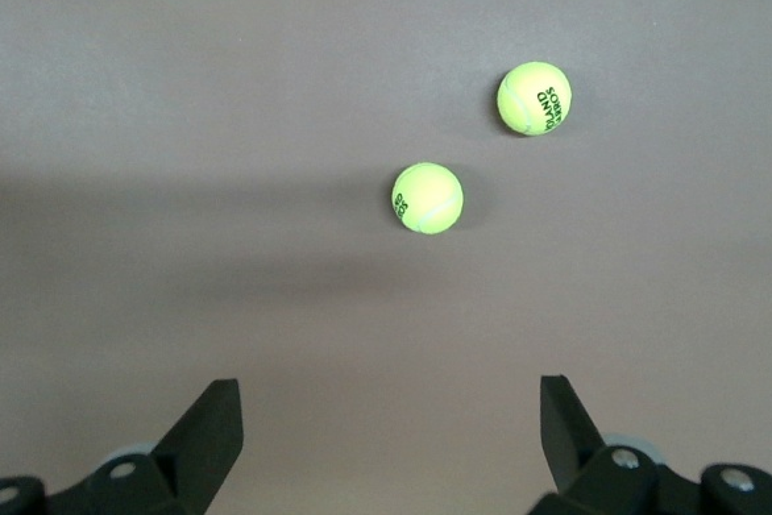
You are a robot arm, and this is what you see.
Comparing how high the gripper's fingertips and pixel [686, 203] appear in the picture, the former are lower.
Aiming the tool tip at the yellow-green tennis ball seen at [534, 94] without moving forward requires 111 millimeters right and 120 millimeters up.
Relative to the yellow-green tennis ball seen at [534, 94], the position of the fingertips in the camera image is lower.
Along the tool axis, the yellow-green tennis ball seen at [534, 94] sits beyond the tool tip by 302 millimeters.
